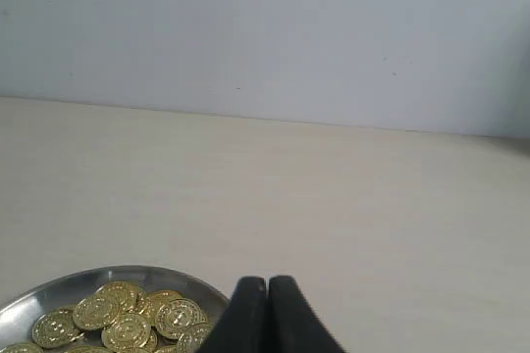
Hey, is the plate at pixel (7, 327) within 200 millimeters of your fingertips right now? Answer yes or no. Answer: No.
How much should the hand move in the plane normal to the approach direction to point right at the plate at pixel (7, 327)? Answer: 188 millimeters left, then 156 millimeters down.
